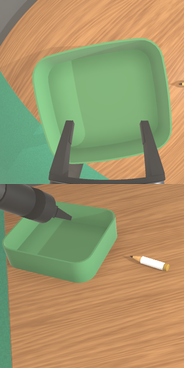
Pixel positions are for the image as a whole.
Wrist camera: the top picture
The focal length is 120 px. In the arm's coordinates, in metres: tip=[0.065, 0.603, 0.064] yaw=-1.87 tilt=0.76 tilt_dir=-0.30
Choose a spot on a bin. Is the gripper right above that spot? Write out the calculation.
Bin: pixel (104, 98)
Going straight down, the gripper lands at: (106, 106)
Offset right in the picture ≈ -0.004 m
Offset up in the picture ≈ 0.014 m
Picture right, in the arm's axes = (cos(yaw), sin(yaw)) = (cos(-1.87), sin(-1.87)) = (-0.295, -0.956)
Picture up, in the arm's axes = (-sin(yaw), cos(yaw)) = (0.956, -0.295)
Move = offset right × picture right + offset up × picture up = -0.004 × (-0.295, -0.956) + 0.014 × (0.956, -0.295) = (0.015, 0.000) m
New position = tip + move = (0.065, 0.603) + (0.015, 0.000) = (0.080, 0.603) m
Distance to move = √(0.015² + 0.000²) = 0.015 m
Lined up (within 0.02 m)? 0.015 < 0.02, so yes
